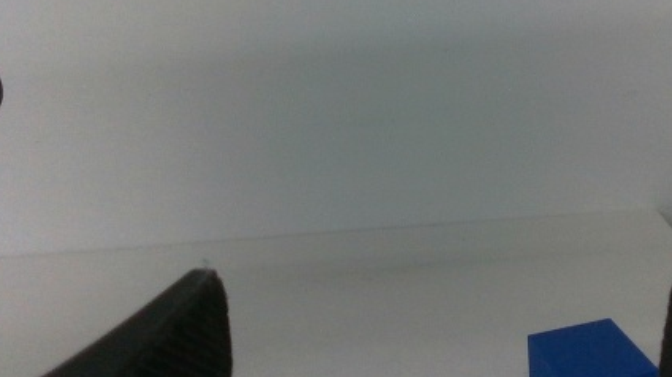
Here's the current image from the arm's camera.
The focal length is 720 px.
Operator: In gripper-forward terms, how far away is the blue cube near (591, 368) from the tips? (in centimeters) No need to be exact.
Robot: Approx. 18 cm.
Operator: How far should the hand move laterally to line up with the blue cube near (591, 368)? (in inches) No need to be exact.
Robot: Best guess: 3 in right.
